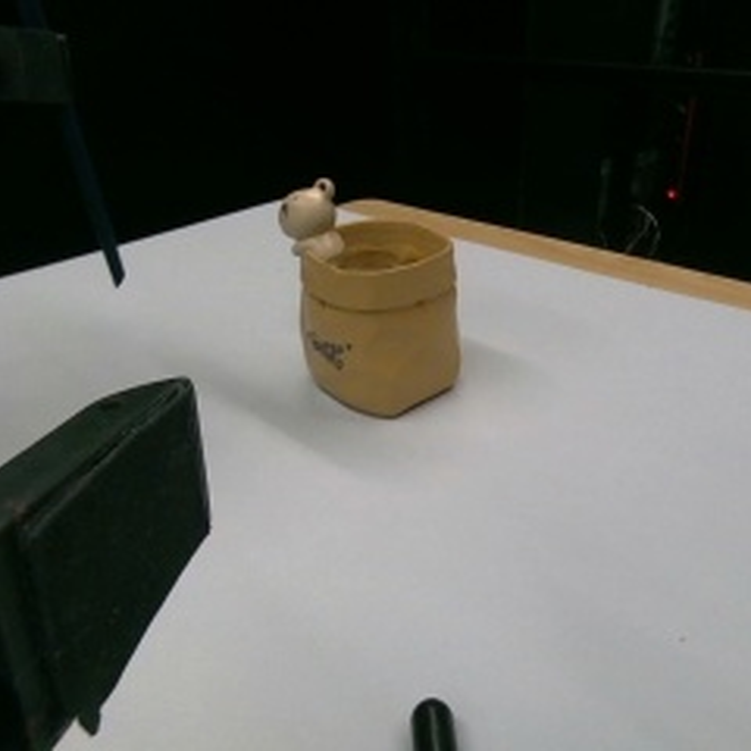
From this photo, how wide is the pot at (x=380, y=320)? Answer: roughly 74 millimetres
